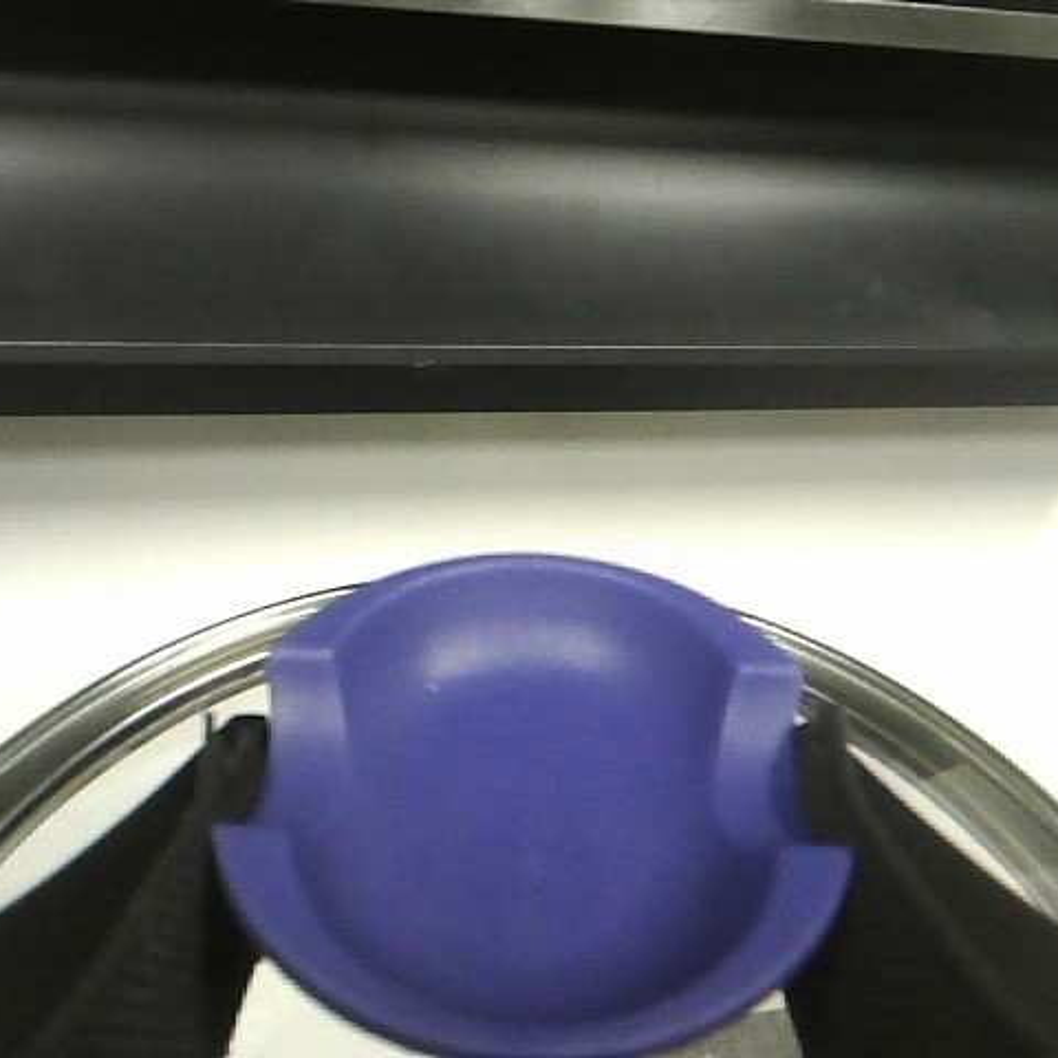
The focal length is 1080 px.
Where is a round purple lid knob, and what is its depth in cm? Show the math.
Pixel: (525, 843)
Edge pixels: (258, 806), (801, 806)
Size in pixels = 801 - 258 = 543 px
True size ~ 5.3 cm
Distance from the camera = focal length * true size / size in pixels = 1080 * 5.3 / 543 = 10.5 cm
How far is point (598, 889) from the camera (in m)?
0.105
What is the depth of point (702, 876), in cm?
10.6
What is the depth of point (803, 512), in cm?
46.3
